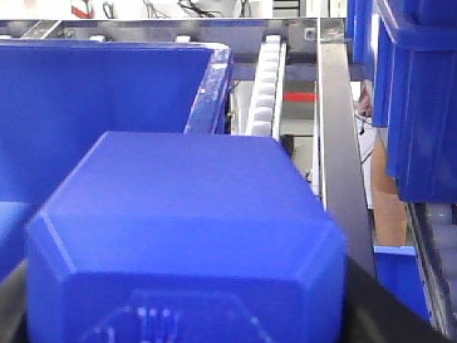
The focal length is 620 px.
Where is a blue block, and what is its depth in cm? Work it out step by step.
Pixel: (176, 240)
Endpoints: (29, 295), (342, 295)
Size in pixels = 342 - 29 = 313 px
Real size ≈ 4.4 cm
Depth = focal length × real size / size in pixels = 620 × 4.4 / 313 = 8.7 cm
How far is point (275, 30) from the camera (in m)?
1.02
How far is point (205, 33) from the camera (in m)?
1.05
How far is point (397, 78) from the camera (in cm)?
55.8
